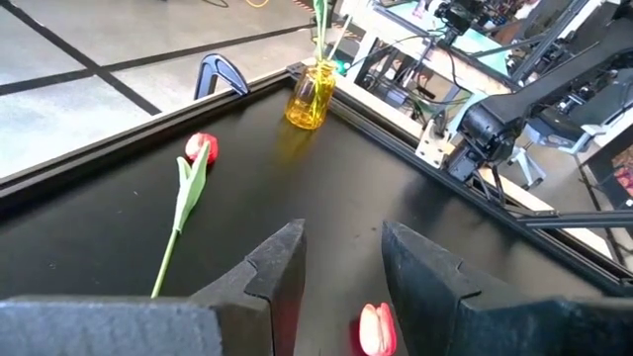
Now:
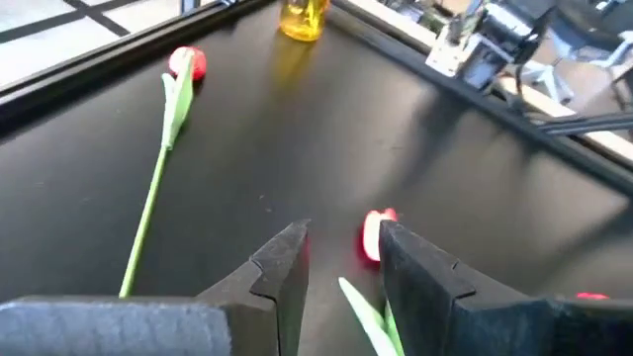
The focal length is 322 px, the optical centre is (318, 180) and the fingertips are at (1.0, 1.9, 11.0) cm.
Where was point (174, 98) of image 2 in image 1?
[188, 183]
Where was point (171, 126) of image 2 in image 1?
[183, 210]
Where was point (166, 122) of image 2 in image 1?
[179, 206]
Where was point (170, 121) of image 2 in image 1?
[182, 206]
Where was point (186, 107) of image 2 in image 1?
[198, 192]
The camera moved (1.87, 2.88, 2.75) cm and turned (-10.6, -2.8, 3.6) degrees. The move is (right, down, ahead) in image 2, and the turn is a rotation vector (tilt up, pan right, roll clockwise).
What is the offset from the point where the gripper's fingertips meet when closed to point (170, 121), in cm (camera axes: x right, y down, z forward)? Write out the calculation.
Same point in image 1: (182, 206)
Lens distortion: small
With the camera's turn undone = (182, 206) rotated by (10.6, 2.8, -3.6) degrees = (200, 154)
Parallax in y = 154 − 121 = 33 px
Pixels from centre = 154 − 180 = -26 px
Depth = (focal length × move down − pixels from centre × move ahead) ÷ parallax = (322 × 2.88 − (-26) × 2.75) ÷ 33 = (927.36 − (-71.5)) ÷ 33 = 998.86 ÷ 33 = 30.3 cm
Right of the camera ≈ -14.0 cm
Down from the camera ≈ -5.7 cm
Offset = (right, down, depth) − fingertips = (-14.0, -5.7, 30.3) − (1.0, 1.9, 11.0) = (-15.0, -7.6, 19.3) cm
Would closing now pinch that exact spot? no
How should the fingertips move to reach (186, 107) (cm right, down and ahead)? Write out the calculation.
Same point in image 1: (198, 192)
Lens distortion: small
With the camera's turn undone = (198, 192) rotated by (10.6, 2.8, -3.6) degrees = (214, 139)
Parallax in y = 139 − 107 = 32 px
Pixels from centre = 139 − 180 = -41 px
Depth = (focal length × move down − pixels from centre × move ahead) ÷ parallax = (322 × 2.88 − (-41) × 2.75) ÷ 32 = (927.36 − (-112.75)) ÷ 32 = 1040.11 ÷ 32 = 32.5 cm
Right of the camera ≈ -13.4 cm
Down from the camera ≈ -7.5 cm
Offset = (right, down, depth) − fingertips = (-13.4, -7.5, 32.5) − (1.0, 1.9, 11.0) = (-14.4, -9.4, 21.5) cm
Would closing now pinch that exact spot? no
